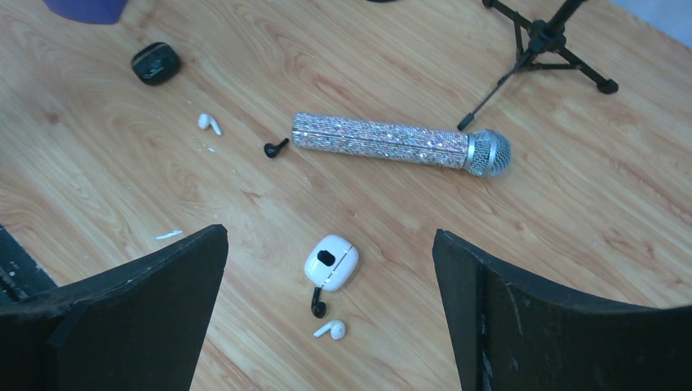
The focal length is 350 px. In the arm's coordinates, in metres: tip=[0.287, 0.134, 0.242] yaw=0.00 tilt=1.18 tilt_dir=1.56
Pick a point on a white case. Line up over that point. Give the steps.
White case: pixel (330, 262)
Where the gripper would land: (332, 274)
Error right in the image ~ -0.002 m
Error up in the image ~ 0.011 m
Image right, in the arm's axes = (cos(yaw), sin(yaw)) = (cos(0.00), sin(0.00)) = (1.000, 0.000)
Image up, in the arm's axes = (-sin(yaw), cos(yaw)) = (0.000, 1.000)
Move = error right * image right + error up * image up = -0.002 * (1.000, 0.000) + 0.011 * (0.000, 1.000) = (-0.002, 0.011) m
Goal = tip + move = (0.287, 0.134) + (-0.002, 0.011) = (0.285, 0.145) m
Length of the move = sqrt((-0.002)**2 + 0.011**2) = 0.011 m
Lined up to begin with (within 0.02 m)? 0.011 < 0.02, so yes
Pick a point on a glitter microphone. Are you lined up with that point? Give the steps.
Glitter microphone: pixel (383, 140)
Where the gripper would land: (332, 274)
Error right in the image ~ 0.052 m
Error up in the image ~ 0.134 m
Image right, in the arm's axes = (cos(yaw), sin(yaw)) = (cos(0.00), sin(0.00)) = (1.000, 0.000)
Image up, in the arm's axes = (-sin(yaw), cos(yaw)) = (0.000, 1.000)
Move = error right * image right + error up * image up = 0.052 * (1.000, 0.000) + 0.134 * (0.000, 1.000) = (0.052, 0.134) m
Goal = tip + move = (0.287, 0.134) + (0.052, 0.134) = (0.339, 0.268) m
Length of the move = sqrt(0.052**2 + 0.134**2) = 0.144 m
Lined up (within 0.02 m)? 0.144 >= 0.02, so no
